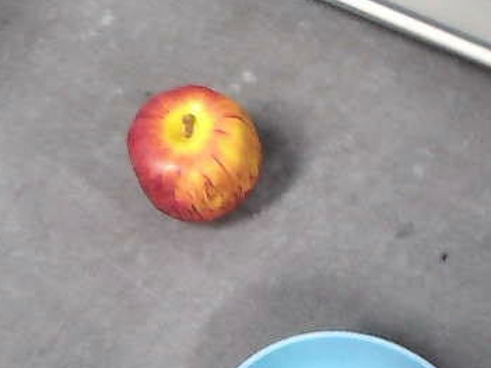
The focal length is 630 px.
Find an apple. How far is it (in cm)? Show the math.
Pixel: (193, 143)
Edges: (175, 90), (217, 217)
Apparent size = sqrt((217 - 175)^2 + (217 - 90)^2) = 134 px
Physical size: about 7.4 cm
Distance = focal length * physical size / apparent size = 630 * 7.4 / 134 = 34.8 cm
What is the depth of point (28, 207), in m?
0.413
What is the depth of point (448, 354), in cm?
31.8
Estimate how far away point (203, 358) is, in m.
0.346
